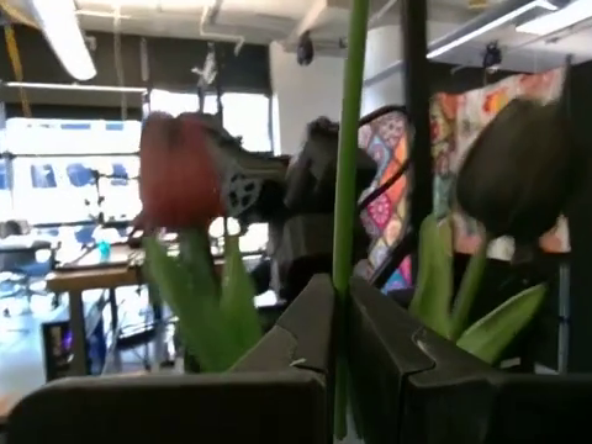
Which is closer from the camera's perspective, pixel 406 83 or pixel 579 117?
pixel 406 83

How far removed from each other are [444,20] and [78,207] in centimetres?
388.6

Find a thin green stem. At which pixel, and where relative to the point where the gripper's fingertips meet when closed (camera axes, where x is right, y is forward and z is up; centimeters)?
(344, 185), offset (0.0, -0.8, 2.9)

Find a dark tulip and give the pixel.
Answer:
(516, 167)

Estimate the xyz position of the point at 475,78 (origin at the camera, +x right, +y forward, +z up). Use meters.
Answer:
(2.404, 5.298, 1.924)

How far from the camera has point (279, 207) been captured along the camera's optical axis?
1.216ft

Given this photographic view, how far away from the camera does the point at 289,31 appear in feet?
14.573

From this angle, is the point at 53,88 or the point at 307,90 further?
the point at 307,90

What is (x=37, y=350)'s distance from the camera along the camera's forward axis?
3004 mm

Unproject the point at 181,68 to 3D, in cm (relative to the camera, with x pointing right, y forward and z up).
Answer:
(-122.5, 430.4, 164.6)

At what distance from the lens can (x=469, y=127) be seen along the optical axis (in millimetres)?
2519

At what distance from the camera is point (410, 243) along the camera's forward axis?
654mm

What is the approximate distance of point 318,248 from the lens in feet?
0.880

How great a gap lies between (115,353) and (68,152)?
2.288 metres

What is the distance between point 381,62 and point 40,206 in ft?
11.811

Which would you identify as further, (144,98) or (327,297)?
(144,98)

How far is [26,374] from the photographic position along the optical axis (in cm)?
264.4

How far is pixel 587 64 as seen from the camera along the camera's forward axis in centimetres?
194.0

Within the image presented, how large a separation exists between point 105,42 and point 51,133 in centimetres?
106.9
